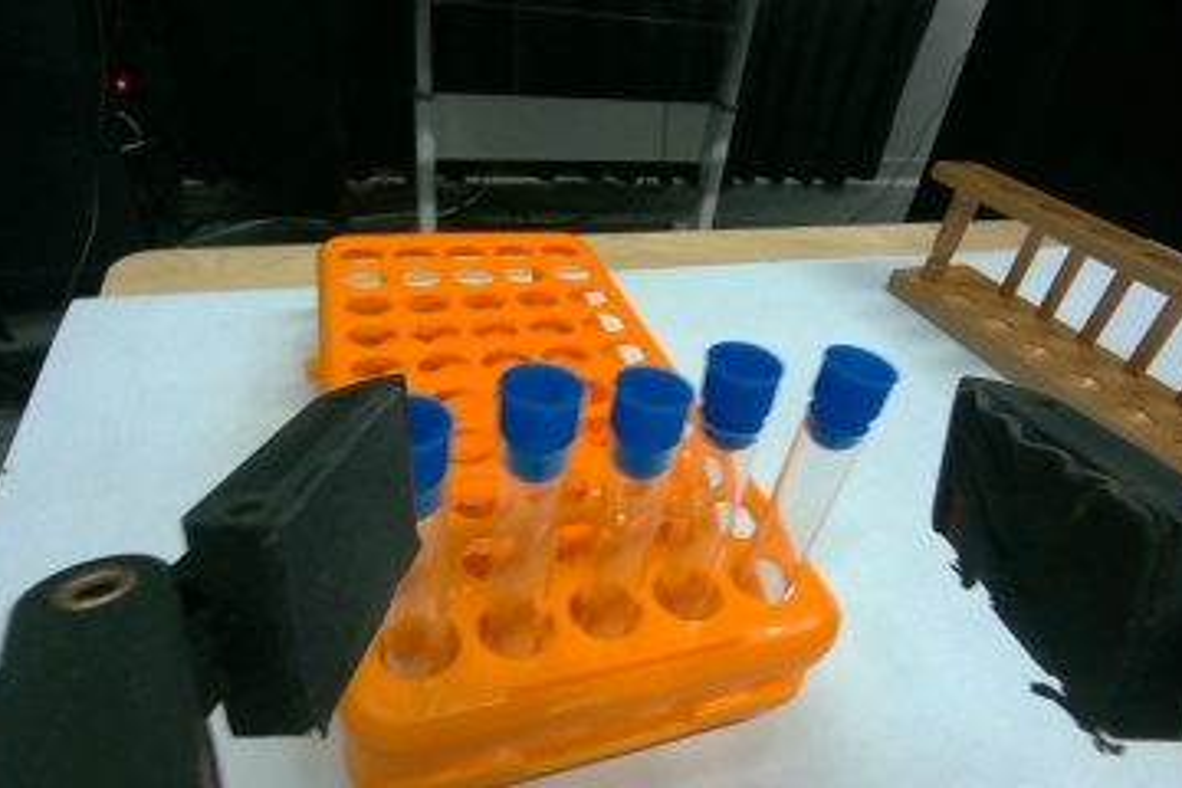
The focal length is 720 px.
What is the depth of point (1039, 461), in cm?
7.5
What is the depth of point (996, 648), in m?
0.24
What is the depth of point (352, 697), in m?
0.15
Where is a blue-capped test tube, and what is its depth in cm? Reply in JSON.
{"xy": [855, 382], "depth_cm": 14.9}
